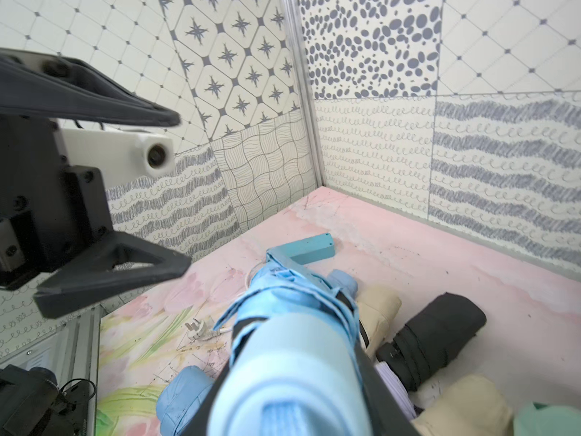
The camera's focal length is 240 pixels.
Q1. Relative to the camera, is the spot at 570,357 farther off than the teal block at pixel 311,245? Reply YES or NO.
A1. NO

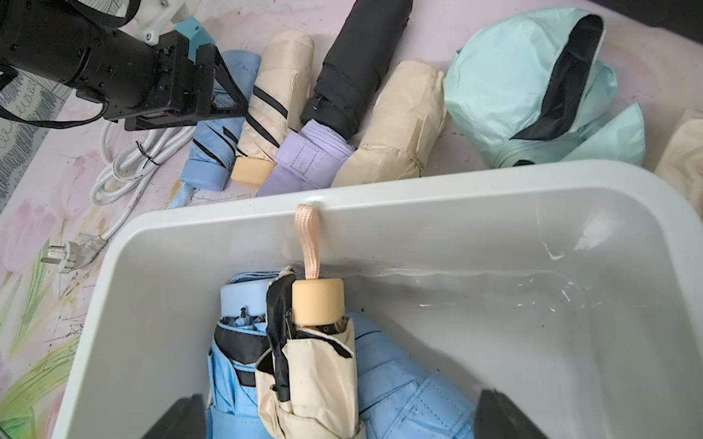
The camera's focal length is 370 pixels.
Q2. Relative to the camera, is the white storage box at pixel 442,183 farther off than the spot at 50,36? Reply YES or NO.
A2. NO

